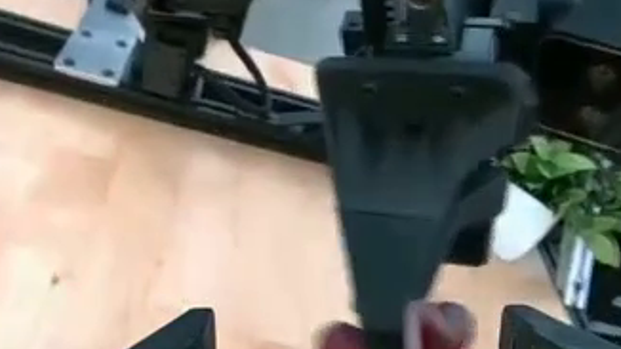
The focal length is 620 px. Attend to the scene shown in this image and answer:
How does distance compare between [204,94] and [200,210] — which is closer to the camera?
[200,210]

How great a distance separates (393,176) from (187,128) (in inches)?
14.31

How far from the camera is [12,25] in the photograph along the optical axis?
50.8 centimetres

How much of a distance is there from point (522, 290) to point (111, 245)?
0.32 m

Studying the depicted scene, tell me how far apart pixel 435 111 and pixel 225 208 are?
0.29 metres

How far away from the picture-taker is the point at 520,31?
19.0 centimetres

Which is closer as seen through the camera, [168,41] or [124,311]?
[124,311]

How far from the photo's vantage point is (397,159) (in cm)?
17.5

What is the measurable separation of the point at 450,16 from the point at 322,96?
0.04 m

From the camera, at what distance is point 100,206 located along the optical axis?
1.346 ft

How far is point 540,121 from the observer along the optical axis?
221mm

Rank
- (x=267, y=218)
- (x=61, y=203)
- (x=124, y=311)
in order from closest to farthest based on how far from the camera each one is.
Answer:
(x=124, y=311) < (x=61, y=203) < (x=267, y=218)

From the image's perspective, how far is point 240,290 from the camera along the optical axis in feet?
1.29

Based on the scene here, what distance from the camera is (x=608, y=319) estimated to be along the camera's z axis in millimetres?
646

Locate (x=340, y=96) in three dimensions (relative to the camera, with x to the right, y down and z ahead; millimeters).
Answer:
(8, -22, 180)

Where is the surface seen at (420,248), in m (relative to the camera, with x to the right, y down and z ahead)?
(0.029, 0.020, 0.163)

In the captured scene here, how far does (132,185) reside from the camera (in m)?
0.44

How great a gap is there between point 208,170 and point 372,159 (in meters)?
0.32

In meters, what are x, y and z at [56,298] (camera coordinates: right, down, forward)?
(-0.144, 0.070, 0.342)

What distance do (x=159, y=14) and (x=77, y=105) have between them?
9.9 cm

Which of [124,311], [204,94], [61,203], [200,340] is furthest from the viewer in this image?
[204,94]

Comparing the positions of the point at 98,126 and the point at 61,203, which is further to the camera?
the point at 98,126

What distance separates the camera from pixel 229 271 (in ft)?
1.33
